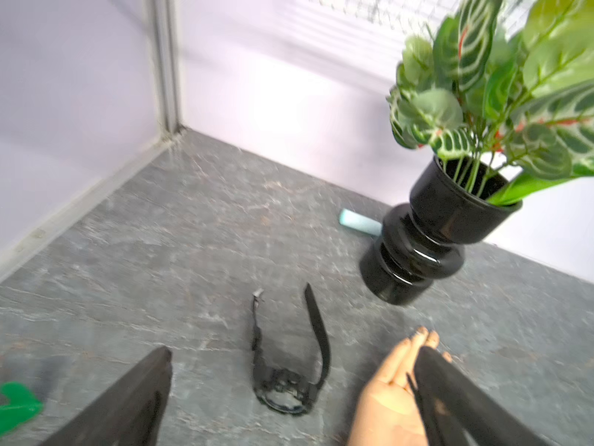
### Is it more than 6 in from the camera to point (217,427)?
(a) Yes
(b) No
(a)

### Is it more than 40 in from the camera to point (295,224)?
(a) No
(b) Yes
(a)

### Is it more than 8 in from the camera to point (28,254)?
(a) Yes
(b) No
(a)

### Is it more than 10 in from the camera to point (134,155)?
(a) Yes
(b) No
(a)

